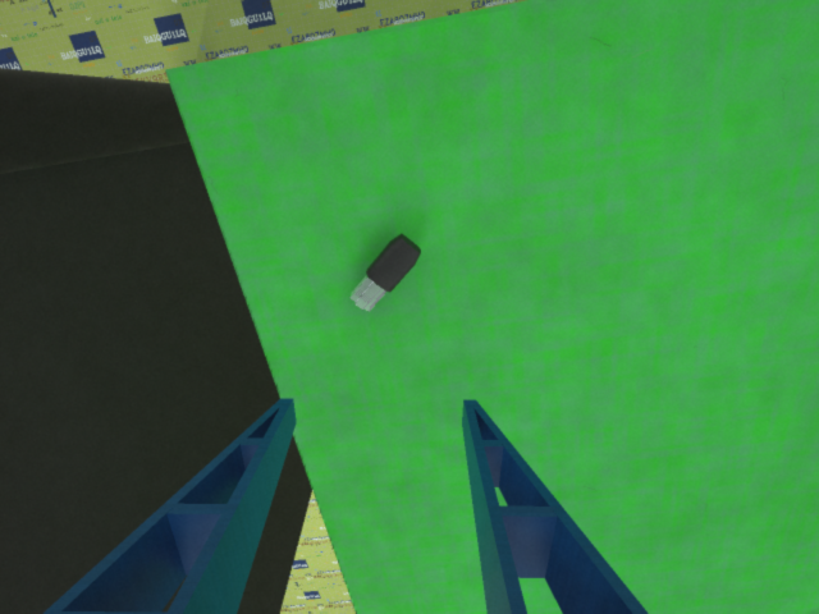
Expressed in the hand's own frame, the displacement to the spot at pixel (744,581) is 24.9 cm to the right, 22.0 cm down and 9.1 cm forward.
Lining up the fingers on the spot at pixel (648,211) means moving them 11.9 cm to the right and 4.6 cm up.
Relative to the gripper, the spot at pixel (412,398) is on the right.
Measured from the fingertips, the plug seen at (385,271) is 7.9 cm away.
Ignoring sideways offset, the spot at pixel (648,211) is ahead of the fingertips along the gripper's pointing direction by 8.7 cm.
